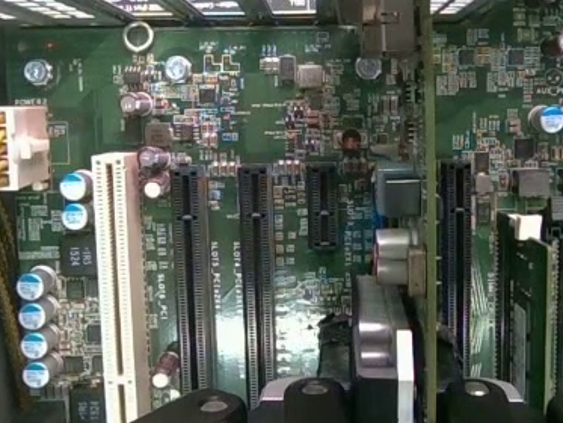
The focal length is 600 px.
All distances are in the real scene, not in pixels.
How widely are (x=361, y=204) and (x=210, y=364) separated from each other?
70mm

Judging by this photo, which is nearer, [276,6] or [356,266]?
[276,6]

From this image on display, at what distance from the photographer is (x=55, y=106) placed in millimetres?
188

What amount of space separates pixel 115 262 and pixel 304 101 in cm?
7.4

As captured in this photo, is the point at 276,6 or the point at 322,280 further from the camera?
the point at 322,280

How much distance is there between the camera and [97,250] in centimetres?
19.1

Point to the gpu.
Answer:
(427, 243)

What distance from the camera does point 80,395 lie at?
7.88 inches

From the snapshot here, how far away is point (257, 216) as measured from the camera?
0.19 metres

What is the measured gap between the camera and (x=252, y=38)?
18.1cm

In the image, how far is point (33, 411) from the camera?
0.646 ft

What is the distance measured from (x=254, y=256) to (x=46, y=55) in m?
0.09

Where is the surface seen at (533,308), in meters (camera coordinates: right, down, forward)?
(0.072, 0.028, 0.166)

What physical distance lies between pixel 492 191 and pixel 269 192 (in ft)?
0.23

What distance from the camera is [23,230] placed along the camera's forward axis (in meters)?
0.19

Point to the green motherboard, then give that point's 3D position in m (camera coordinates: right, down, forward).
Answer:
(281, 138), at (0.000, -0.023, 0.185)

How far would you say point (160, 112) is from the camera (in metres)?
0.19

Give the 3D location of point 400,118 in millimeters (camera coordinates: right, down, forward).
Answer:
(37, -29, 182)
